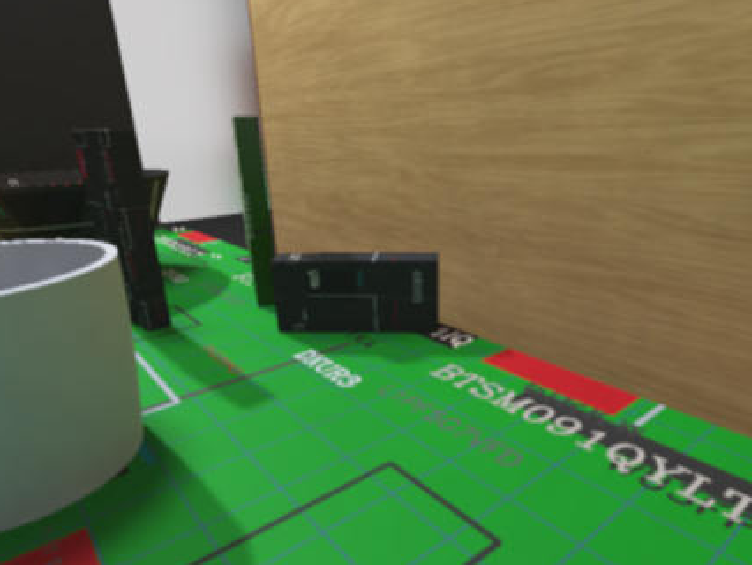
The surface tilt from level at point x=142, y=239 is 90 degrees.
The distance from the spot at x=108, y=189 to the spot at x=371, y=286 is 178 mm.
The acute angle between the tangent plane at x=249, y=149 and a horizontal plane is 90 degrees.
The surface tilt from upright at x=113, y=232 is 0 degrees.
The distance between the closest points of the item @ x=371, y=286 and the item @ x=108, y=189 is 80 mm.
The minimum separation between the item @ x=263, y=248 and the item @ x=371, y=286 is 40 mm.
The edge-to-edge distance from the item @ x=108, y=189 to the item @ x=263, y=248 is 63 mm.
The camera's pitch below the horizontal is 16 degrees.
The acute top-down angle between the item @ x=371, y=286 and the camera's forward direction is 83 degrees.
